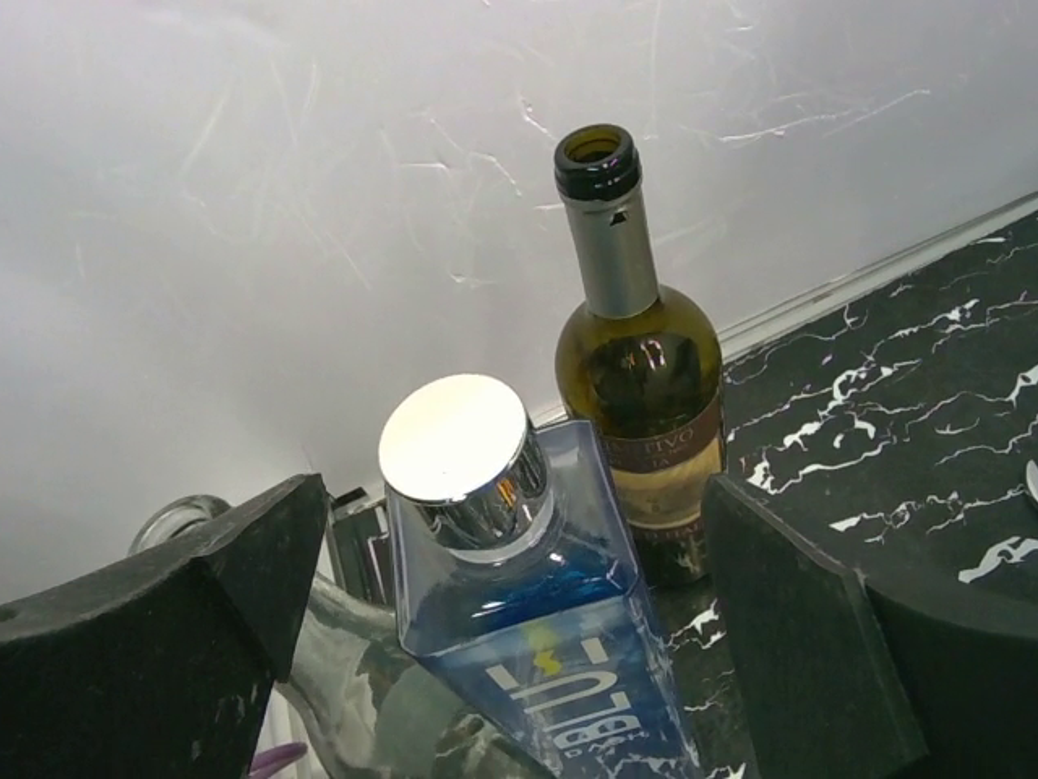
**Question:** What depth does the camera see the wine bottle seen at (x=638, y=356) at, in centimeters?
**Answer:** Approx. 28.6 centimeters.

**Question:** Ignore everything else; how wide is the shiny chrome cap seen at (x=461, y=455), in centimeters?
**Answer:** Approx. 3.0 centimeters.

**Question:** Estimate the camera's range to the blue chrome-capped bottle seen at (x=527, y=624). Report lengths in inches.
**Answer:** Approx. 6.4 inches.

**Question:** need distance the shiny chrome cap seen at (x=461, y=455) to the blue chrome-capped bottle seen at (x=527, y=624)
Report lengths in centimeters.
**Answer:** Approx. 4.7 centimeters.

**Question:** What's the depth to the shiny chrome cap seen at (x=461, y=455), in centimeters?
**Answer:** Approx. 14.5 centimeters.

